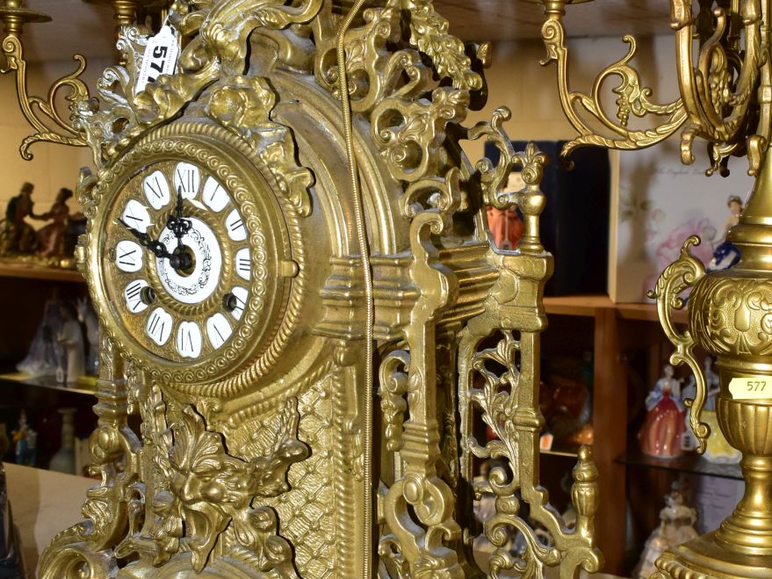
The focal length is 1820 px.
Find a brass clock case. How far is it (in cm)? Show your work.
Position in the image: (259, 242)
Endpoints: (162, 128), (243, 391)
Apparent size = √((243 - 162)² + (391 - 128)²) = 275 px
Actual size ≈ 12.9 cm
Distance from the camera = focal length × actual size / apparent size = 1820 × 12.9 / 275 = 85.4 cm
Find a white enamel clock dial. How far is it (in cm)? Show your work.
Position in the image: (183, 261)
Endpoints: (169, 155), (198, 373)
Apparent size = √((198 - 169)² + (373 - 155)²) = 220 px
Actual size ≈ 10.5 cm
Distance from the camera = focal length × actual size / apparent size = 1820 × 10.5 / 220 = 86.9 cm
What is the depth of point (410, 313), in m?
0.854
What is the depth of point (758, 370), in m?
0.930
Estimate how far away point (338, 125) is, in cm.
86.3
